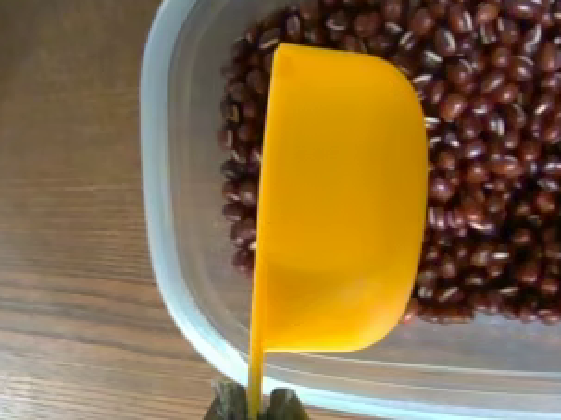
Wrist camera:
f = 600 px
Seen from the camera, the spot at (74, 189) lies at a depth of 255 mm.
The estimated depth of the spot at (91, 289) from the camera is 254 mm.
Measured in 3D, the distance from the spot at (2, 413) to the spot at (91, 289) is 81 mm.
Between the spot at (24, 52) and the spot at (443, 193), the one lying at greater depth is the spot at (24, 52).
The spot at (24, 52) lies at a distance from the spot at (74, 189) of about 66 mm.
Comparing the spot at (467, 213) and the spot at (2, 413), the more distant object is the spot at (2, 413).
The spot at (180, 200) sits 156 mm from the camera.
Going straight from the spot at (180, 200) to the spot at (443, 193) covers 71 mm.
